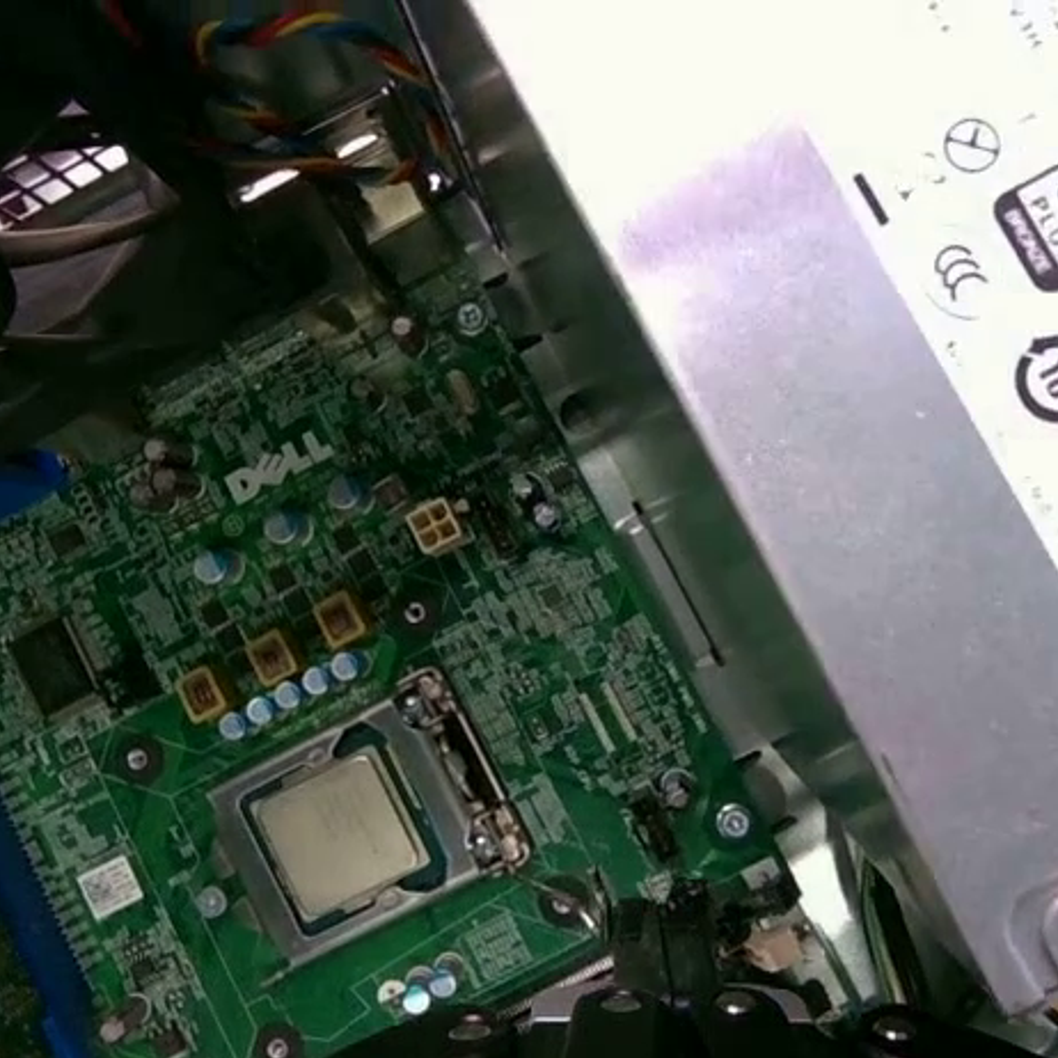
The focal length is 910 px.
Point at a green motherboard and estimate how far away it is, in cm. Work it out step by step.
Pixel: (342, 619)
Edges: (24, 849), (619, 553)
Size in the image = sqrt((619 - 24)^2 + (849 - 553)^2) = 665 px
Physical size ≈ 15.8 cm
Depth = focal length * physical size / size in the image = 910 * 15.8 / 665 = 21.6 cm
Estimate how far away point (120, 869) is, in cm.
21.3
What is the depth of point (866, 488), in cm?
7.0
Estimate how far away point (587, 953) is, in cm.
20.7
